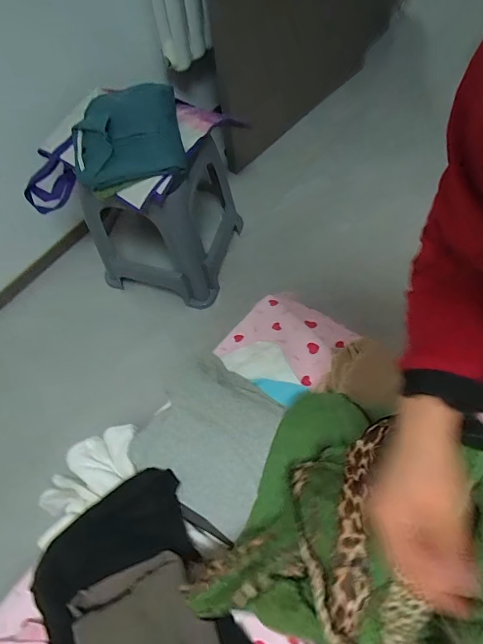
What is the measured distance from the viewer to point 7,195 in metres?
1.157

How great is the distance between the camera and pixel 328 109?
1625 millimetres

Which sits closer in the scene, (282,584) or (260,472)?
(282,584)

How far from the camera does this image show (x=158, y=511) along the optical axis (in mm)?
586

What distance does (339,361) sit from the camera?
700 millimetres

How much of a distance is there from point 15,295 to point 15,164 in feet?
1.425

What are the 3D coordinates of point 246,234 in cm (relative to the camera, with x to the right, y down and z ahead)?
(1.7, -30.5, 144.7)

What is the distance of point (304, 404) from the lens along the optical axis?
59.2 cm

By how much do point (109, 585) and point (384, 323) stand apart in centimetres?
103.1

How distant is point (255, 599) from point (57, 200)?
36.91 inches

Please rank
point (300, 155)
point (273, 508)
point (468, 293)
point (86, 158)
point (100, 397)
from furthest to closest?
point (300, 155)
point (100, 397)
point (86, 158)
point (273, 508)
point (468, 293)

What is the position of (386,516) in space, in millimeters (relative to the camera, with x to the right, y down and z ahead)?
(115, 155, 329)

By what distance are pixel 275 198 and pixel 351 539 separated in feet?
4.211

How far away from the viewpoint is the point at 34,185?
38.73 inches

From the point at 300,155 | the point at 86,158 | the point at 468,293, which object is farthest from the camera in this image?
the point at 300,155

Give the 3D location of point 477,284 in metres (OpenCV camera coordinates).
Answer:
(0.197, -0.031, 0.346)

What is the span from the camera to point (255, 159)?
5.070 ft

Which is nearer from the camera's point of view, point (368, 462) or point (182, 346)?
point (368, 462)

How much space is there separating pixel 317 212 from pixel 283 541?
1.264 metres

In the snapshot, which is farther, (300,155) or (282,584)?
(300,155)

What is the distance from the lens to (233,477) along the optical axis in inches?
22.93

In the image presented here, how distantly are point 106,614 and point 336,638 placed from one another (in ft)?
1.004

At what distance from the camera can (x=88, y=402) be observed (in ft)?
4.492
